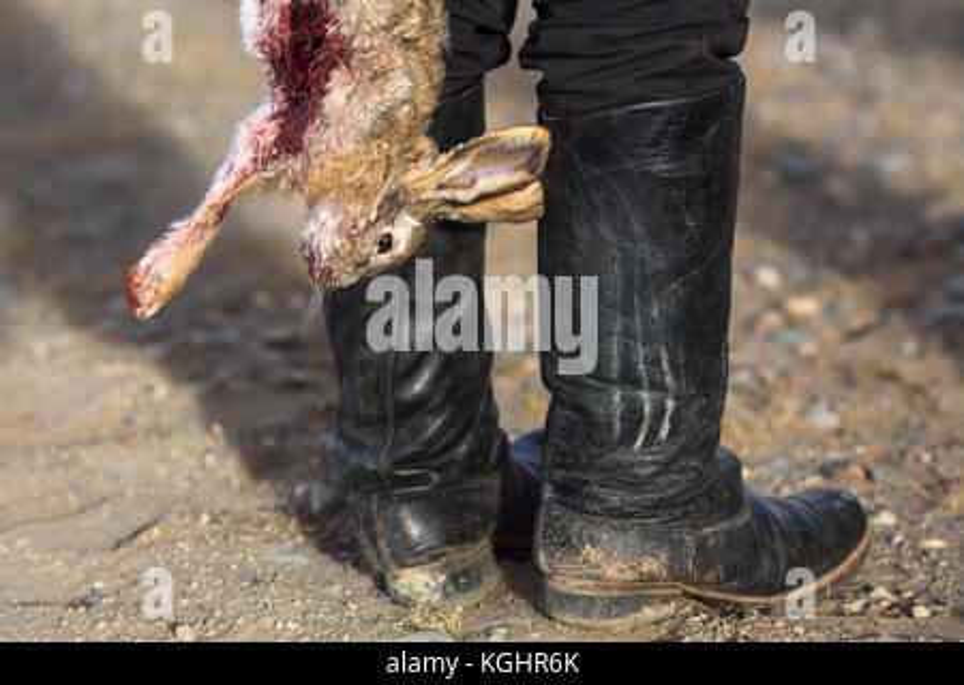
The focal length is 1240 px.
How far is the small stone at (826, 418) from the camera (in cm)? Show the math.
Endpoints: (807, 417), (840, 417)
Physical size: about 8.1 cm
Apparent size = 840 - 807 = 33 px
Depth = focal length * physical size / apparent size = 1240 * 8.1 / 33 = 304.4 cm
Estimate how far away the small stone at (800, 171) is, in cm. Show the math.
Endpoints: (778, 168), (818, 171)
Physical size: about 15.3 cm
Apparent size = sqrt((818 - 778)^2 + (171 - 168)^2) = 40 px
Depth = focal length * physical size / apparent size = 1240 * 15.3 / 40 = 474.3 cm
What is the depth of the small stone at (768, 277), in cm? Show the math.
Endpoints: (754, 277), (782, 277)
Physical size: about 8.9 cm
Apparent size = 782 - 754 = 28 px
Depth = focal length * physical size / apparent size = 1240 * 8.9 / 28 = 394.1 cm
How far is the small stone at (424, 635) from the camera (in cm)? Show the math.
Endpoints: (394, 638), (454, 638)
Physical size: about 10.1 cm
Apparent size = 454 - 394 = 60 px
Depth = focal length * physical size / apparent size = 1240 * 10.1 / 60 = 208.7 cm
